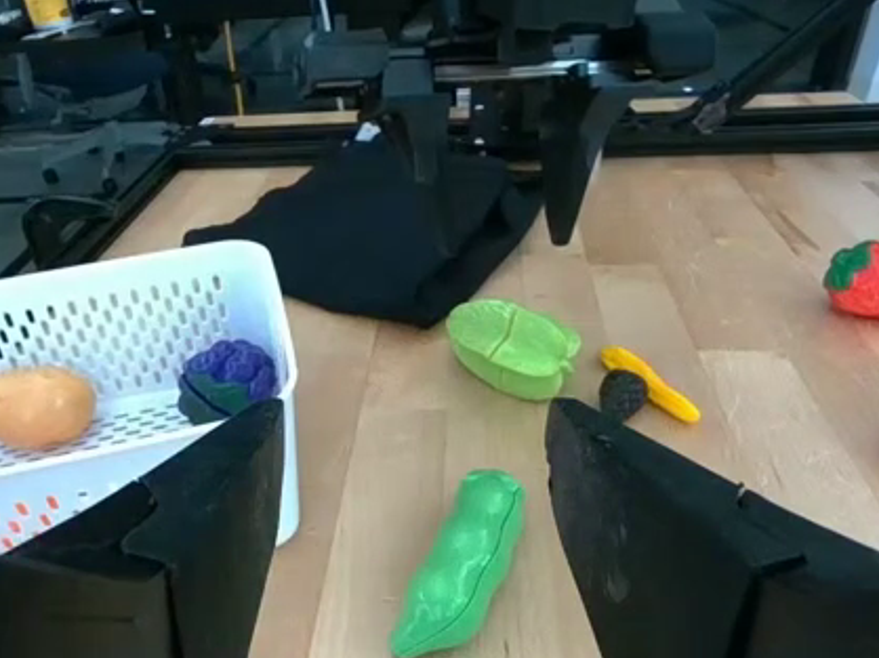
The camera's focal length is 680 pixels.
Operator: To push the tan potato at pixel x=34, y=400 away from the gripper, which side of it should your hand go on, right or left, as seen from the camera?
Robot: right
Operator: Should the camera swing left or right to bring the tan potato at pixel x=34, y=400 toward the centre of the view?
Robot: left
